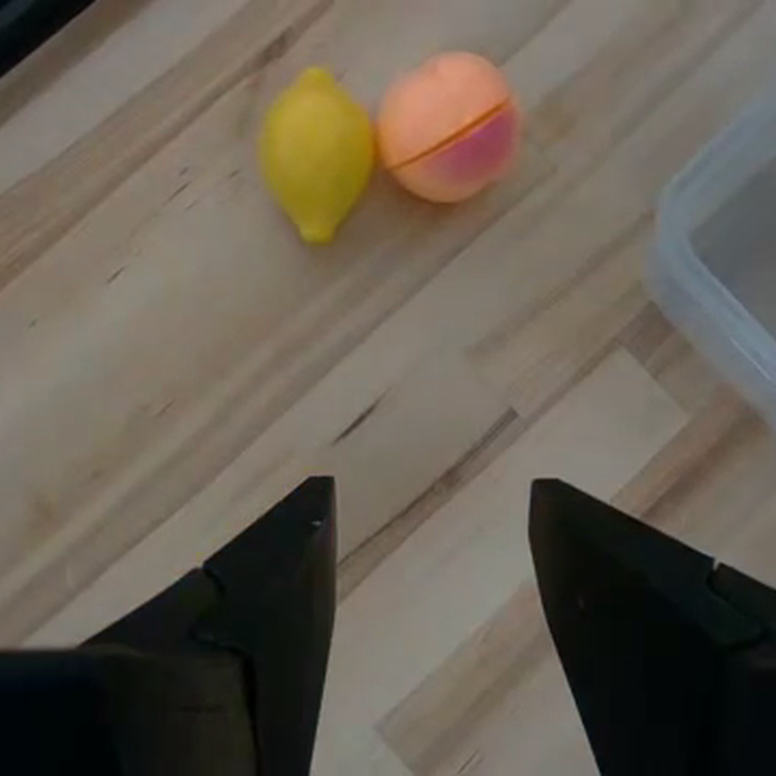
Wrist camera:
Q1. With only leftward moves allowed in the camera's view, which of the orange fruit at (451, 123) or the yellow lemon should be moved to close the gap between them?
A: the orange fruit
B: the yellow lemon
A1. A

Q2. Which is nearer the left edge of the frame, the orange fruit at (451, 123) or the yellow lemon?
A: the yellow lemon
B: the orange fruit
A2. A

